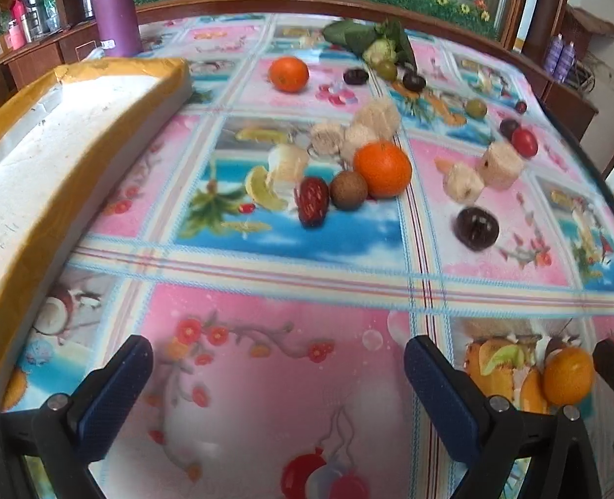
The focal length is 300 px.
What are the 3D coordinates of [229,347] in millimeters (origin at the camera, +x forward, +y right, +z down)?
(118, -32, 41)

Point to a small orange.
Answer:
(568, 376)

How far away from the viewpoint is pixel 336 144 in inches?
7.44

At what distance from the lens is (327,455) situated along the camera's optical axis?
0.096 meters

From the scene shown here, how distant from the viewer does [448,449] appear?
0.067 metres

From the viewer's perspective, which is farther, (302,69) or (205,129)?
(302,69)

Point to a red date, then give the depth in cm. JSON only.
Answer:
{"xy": [313, 202], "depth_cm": 15.2}

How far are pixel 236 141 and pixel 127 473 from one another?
0.205m

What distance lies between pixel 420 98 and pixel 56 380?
0.376m

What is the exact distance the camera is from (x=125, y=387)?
7.7cm

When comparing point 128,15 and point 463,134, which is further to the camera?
point 128,15

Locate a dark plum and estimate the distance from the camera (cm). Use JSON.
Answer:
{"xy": [475, 229], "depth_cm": 15.4}

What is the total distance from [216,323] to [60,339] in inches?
3.22

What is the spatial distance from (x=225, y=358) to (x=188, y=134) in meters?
0.165

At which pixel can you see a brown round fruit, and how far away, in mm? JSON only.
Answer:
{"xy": [349, 190], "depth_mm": 157}

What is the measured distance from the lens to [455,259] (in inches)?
6.26

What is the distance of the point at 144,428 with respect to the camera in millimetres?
92

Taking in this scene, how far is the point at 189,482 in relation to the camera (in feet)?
0.271

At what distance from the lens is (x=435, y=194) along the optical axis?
0.618 feet

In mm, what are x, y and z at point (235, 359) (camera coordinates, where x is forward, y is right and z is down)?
(116, -29, 45)

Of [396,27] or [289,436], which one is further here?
[396,27]
